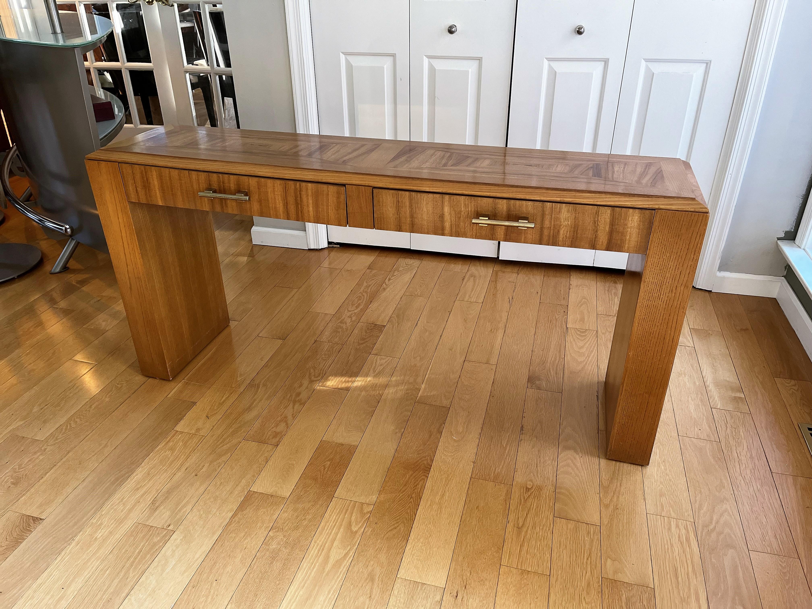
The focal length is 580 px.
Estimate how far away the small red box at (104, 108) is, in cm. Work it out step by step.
Endpoints: (94, 95), (99, 122)
Real size ≈ 12.3 cm
Apparent size = √((99 − 94)² + (122 − 95)²) = 27 px
Depth = focal length × real size ÷ apparent size = 580 × 12.3 ÷ 27 = 264.2 cm
